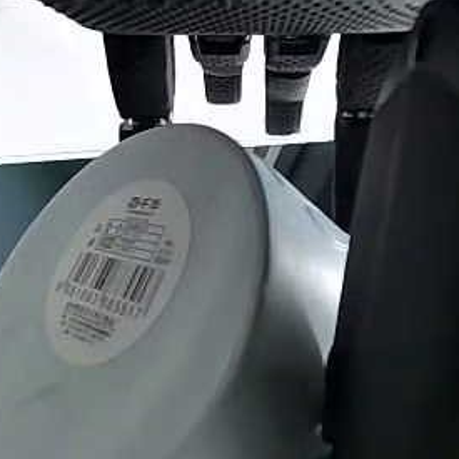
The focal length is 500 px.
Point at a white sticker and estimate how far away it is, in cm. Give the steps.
Pixel: (121, 267)
Endpoints: (70, 361), (168, 184)
Size in pixels = sqrt((168 - 70)^2 + (361 - 184)^2) = 202 px
Physical size: about 3.3 cm
Distance = focal length * physical size / size in pixels = 500 * 3.3 / 202 = 8.2 cm
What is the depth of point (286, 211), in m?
0.078
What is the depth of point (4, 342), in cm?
9.3
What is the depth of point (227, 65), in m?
0.145
